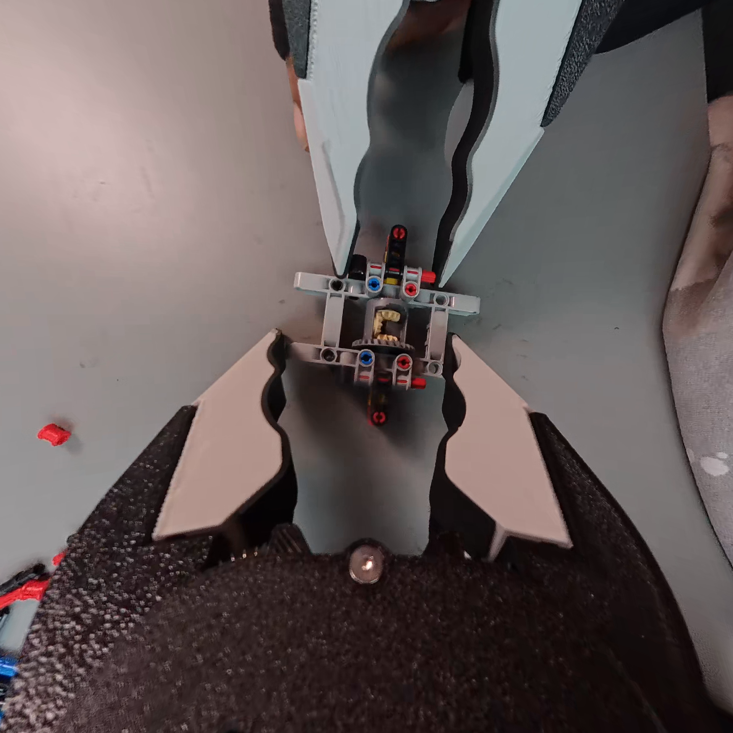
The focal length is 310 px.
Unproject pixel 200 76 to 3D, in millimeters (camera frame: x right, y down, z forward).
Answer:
(-83, -146, 154)

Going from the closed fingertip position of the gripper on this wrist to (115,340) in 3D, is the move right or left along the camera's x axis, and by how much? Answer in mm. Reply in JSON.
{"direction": "left", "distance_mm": 118}

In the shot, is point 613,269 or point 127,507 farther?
point 613,269

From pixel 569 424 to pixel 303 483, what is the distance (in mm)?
142

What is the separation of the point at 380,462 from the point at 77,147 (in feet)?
0.691

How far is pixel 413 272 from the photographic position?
0.447ft

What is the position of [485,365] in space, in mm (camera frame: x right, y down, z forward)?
(42, 0, 110)

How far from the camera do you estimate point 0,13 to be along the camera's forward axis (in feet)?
0.480

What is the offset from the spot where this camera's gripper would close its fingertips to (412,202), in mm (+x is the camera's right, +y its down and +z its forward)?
(24, -72, 10)

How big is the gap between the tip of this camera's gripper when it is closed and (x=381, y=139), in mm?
106

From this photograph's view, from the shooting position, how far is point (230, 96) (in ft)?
0.510

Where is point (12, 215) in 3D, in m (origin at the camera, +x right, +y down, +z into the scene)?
(-0.164, -0.070, 0.142)

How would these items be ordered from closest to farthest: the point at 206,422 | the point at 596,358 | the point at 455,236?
the point at 206,422
the point at 455,236
the point at 596,358

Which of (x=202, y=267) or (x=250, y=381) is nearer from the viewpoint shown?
(x=250, y=381)

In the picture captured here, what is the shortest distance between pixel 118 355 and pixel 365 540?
0.472 ft

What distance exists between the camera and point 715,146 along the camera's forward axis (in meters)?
0.180

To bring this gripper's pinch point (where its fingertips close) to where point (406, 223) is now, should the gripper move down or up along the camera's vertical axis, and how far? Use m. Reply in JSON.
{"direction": "up", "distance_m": 0.061}

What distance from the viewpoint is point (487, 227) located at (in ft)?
0.543

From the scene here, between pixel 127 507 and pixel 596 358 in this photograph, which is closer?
pixel 127 507

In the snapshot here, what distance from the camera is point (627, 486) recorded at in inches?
6.48

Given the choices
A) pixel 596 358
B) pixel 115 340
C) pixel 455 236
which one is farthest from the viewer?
pixel 596 358

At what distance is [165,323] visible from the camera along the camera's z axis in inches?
5.79

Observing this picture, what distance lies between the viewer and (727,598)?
6.52 inches

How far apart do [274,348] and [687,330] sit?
7.99 inches

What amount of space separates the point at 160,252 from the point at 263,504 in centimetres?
14.1

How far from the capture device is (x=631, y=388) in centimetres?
16.8

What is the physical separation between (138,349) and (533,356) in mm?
198
